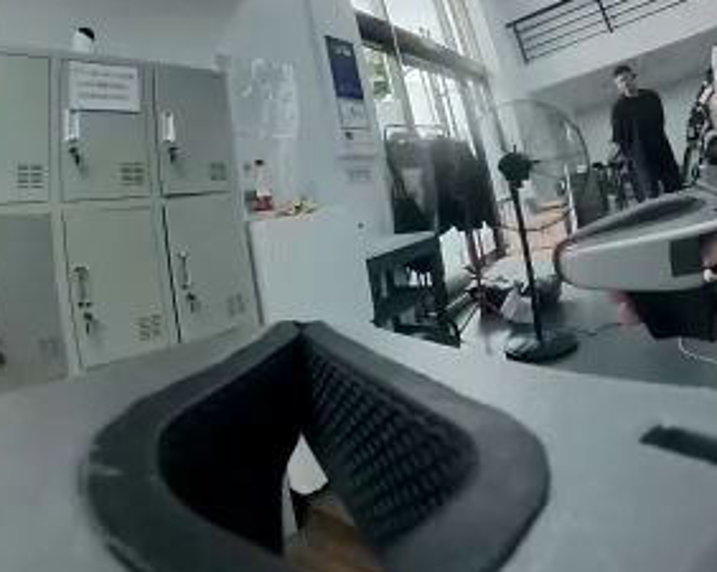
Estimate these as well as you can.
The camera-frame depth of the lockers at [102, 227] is 0.929 m.
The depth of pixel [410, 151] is 2.617 m.
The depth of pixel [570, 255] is 0.214 m.
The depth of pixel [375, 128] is 2.545 m.
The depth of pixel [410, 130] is 3.384 m.
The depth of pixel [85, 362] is 0.923 m.
